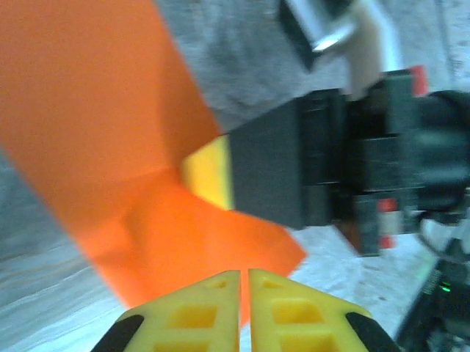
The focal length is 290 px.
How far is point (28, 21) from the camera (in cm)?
12.2
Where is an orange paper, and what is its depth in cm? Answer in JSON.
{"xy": [110, 110], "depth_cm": 14.1}
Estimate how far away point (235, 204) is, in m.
0.133
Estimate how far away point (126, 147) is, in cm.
14.5
